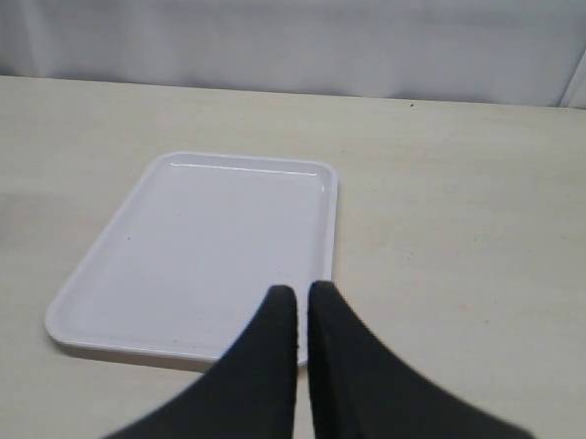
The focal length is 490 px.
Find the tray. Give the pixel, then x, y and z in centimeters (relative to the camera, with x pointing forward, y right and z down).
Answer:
(194, 245), at (42.6, -8.6, 2.2)

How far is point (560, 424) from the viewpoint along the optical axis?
304 millimetres

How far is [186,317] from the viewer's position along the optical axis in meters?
0.359

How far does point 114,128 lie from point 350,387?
1.964 feet

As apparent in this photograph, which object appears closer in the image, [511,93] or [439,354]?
[439,354]

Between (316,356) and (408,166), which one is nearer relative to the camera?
(316,356)

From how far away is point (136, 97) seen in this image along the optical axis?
2.261 ft

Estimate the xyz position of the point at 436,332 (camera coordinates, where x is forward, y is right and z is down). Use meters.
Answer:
(0.357, 0.103, 0.081)

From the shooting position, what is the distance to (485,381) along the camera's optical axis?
32.6 centimetres

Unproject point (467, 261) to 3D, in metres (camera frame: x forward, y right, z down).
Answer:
(0.421, 0.148, 0.035)

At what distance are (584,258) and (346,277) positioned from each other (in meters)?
0.209

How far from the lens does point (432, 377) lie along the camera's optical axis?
32.7cm

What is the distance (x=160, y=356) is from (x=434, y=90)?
1.786 ft

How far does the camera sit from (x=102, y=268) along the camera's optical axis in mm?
399

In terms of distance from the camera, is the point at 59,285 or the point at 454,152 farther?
the point at 454,152

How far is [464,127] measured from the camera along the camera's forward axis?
2.080ft

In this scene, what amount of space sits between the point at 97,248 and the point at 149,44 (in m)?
0.407

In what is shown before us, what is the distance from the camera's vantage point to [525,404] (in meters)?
0.313
